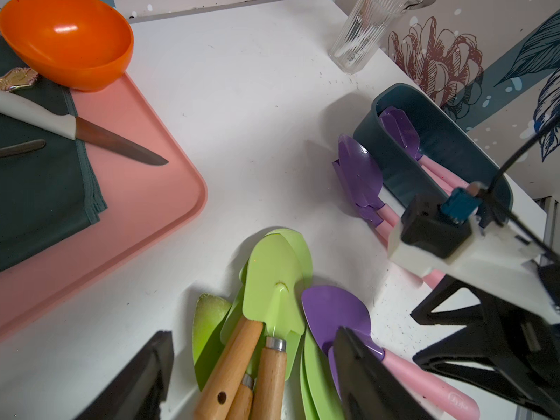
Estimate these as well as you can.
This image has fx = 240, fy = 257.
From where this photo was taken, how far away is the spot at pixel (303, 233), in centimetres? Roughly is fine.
The camera is 30 cm from the spot at pixel (303, 233).

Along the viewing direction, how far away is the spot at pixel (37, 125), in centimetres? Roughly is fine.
About 21 cm from the camera.

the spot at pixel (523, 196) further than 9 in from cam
yes

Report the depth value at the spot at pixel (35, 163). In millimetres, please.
199 mm, roughly.

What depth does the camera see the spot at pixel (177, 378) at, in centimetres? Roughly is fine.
Around 19 cm.

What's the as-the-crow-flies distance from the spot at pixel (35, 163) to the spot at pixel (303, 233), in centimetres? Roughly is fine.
approx 29 cm

